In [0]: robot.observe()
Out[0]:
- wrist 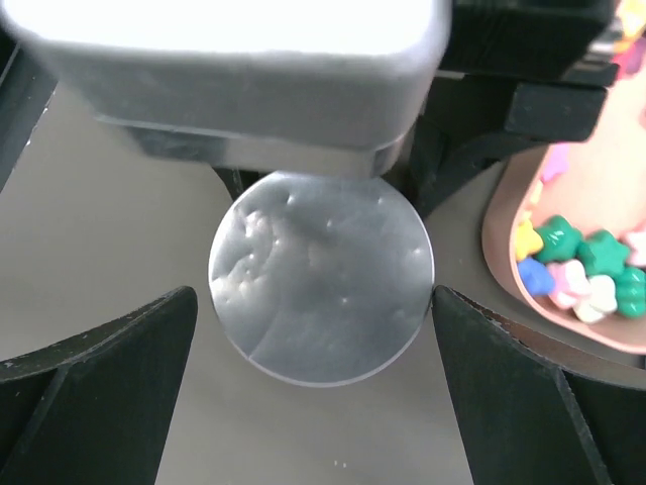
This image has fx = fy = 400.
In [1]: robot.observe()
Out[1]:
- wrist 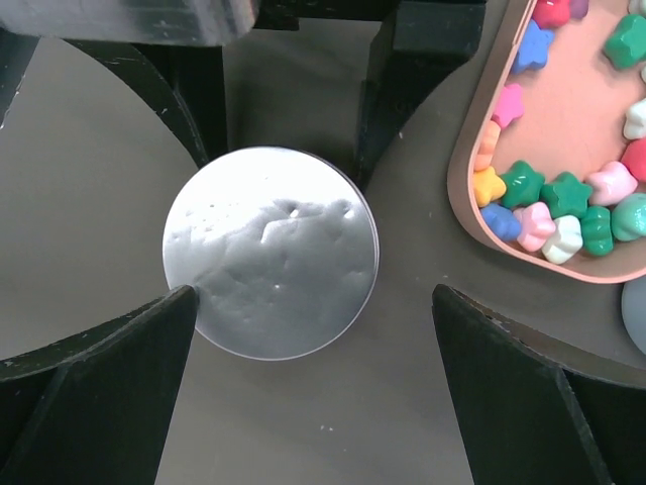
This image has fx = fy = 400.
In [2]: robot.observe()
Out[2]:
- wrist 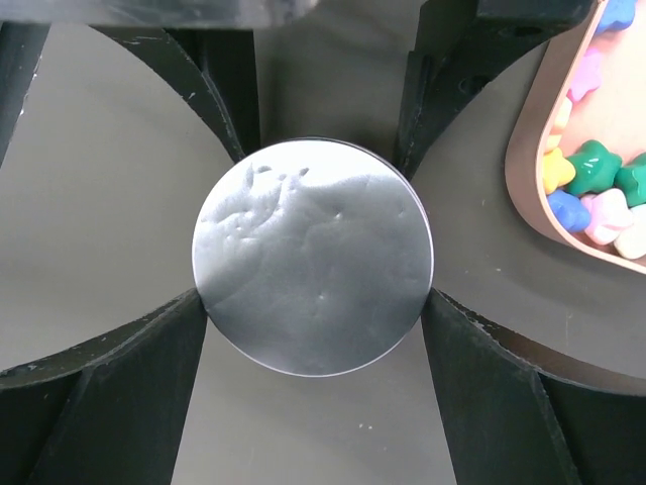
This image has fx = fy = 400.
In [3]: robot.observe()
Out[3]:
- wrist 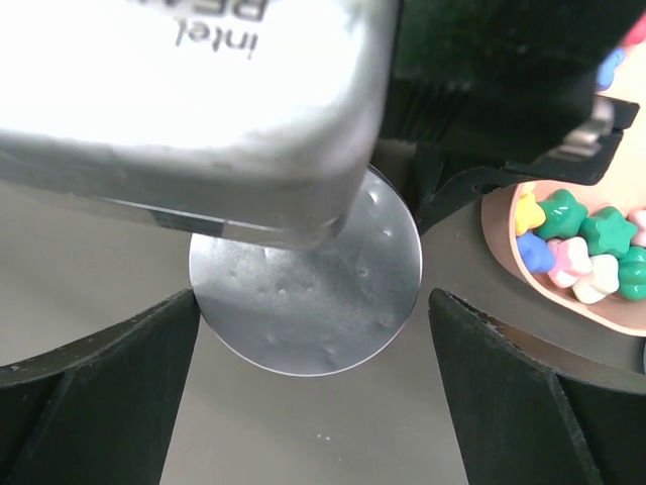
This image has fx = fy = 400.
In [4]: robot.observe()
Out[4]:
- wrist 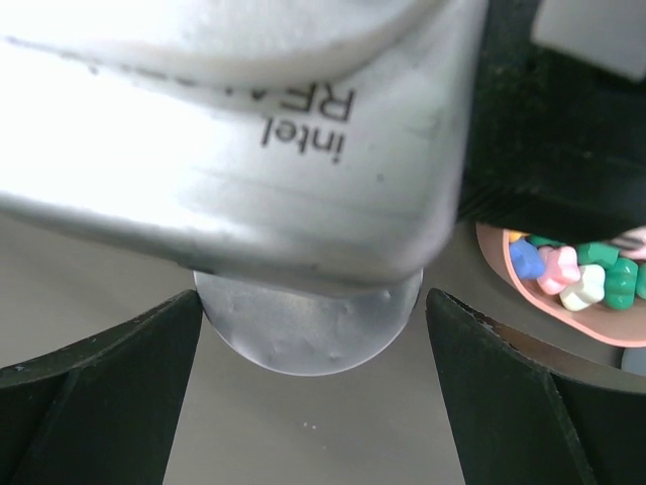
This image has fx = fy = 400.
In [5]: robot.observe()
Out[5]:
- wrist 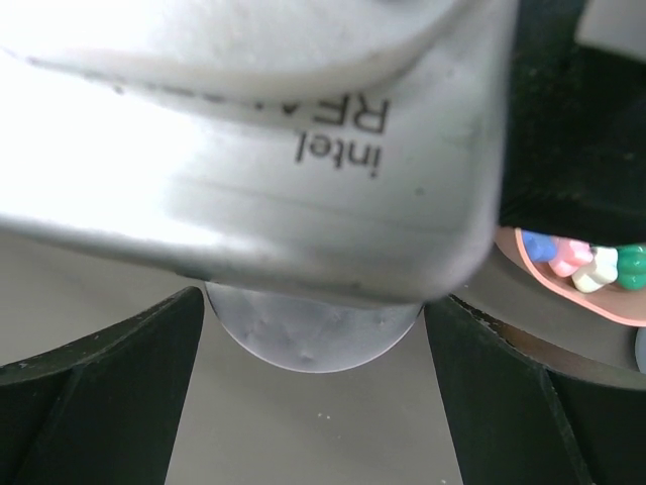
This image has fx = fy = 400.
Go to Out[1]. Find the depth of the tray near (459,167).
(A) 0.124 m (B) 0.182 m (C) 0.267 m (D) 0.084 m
B

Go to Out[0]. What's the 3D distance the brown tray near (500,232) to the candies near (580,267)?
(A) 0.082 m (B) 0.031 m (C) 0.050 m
C

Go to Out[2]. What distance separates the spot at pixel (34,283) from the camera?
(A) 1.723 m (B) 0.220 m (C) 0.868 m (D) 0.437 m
B

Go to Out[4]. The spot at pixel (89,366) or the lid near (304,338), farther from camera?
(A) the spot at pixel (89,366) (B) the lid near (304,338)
B

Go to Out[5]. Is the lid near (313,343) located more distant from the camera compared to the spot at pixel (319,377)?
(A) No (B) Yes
A

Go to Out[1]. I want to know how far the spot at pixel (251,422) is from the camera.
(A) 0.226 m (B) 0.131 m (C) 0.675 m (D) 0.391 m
A

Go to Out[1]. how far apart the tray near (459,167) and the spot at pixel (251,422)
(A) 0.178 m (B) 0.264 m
A

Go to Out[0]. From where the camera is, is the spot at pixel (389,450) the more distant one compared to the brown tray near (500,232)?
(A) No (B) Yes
B

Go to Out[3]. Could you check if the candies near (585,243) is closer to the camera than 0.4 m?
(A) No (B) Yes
B

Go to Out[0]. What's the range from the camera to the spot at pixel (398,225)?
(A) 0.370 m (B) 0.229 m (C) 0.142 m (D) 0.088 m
C

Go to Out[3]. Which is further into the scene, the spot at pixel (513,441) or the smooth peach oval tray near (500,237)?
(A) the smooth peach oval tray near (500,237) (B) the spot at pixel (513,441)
A

